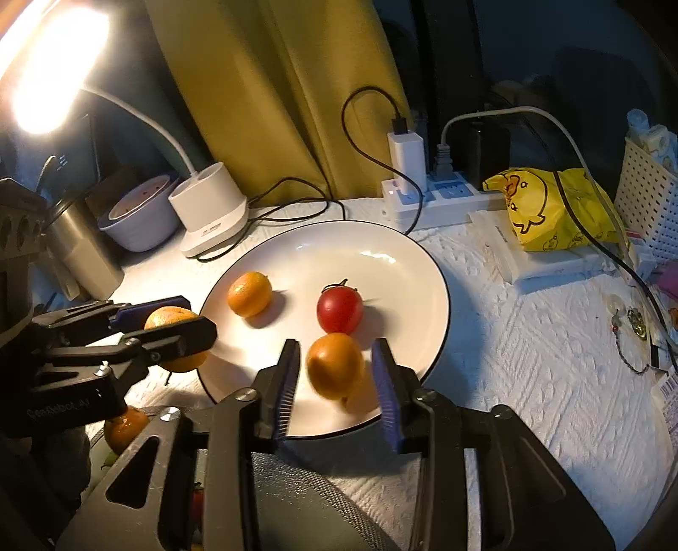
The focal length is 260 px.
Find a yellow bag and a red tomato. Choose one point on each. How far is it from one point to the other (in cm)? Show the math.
Yellow bag: at (540, 218), depth: about 14.9 cm
Red tomato: at (340, 303), depth: about 16.0 cm
Gap in the image plane: about 16.3 cm
Depth gap = 16.0 - 14.9 = 1.1 cm
Straight-line distance = sqrt(gap in the image plane^2 + depth gap^2) = sqrt(16.3^2 + 1.1^2) = 16.3 cm
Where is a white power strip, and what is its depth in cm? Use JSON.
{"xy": [448, 199], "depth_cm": 22.7}
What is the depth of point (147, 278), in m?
0.29
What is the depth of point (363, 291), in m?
0.20
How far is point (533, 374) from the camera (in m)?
0.12
